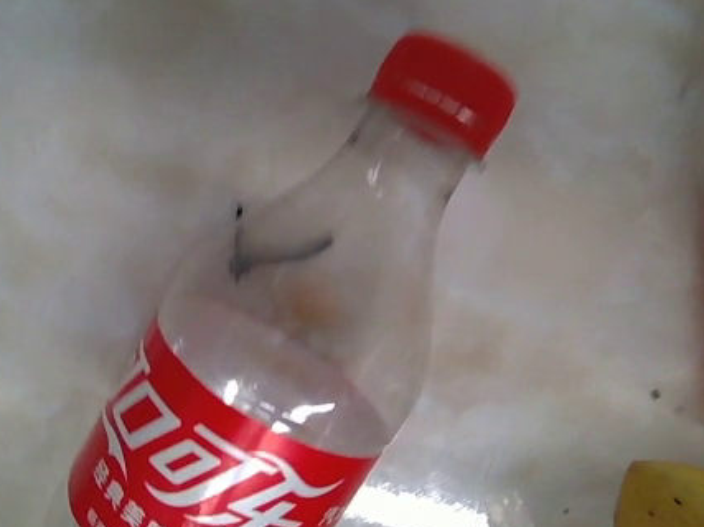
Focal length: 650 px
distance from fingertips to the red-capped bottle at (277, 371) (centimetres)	4
